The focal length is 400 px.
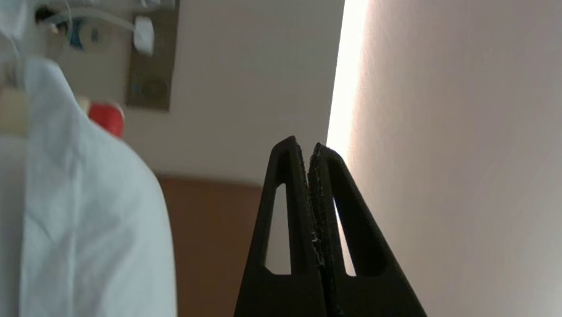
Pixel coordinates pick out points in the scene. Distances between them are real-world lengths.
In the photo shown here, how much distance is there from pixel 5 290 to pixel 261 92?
2.141 feet

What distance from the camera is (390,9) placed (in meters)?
1.009

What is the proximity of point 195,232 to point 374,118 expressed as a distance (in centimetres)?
53.0

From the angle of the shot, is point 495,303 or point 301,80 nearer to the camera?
point 301,80

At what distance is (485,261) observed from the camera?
1109 millimetres

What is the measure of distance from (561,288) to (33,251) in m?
1.301

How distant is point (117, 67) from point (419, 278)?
93.2 centimetres

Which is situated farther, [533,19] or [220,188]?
[533,19]

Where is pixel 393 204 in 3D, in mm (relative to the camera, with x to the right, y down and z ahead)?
(298, 124, 1056)

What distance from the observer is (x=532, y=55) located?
41.79 inches

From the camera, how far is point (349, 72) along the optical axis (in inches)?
39.73

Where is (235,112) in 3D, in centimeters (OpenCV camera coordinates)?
(-10.6, -10.6, 93.5)

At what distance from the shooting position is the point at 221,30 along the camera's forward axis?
910 millimetres

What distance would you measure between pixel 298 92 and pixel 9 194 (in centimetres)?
65.9

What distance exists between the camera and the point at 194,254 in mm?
889

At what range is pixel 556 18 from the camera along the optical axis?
1.059 m

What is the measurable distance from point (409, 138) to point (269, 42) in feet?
1.443

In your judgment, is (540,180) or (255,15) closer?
(255,15)

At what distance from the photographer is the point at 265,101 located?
0.948 metres

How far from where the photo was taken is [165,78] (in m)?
0.895

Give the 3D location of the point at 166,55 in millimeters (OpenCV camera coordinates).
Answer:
(-256, -228, 891)
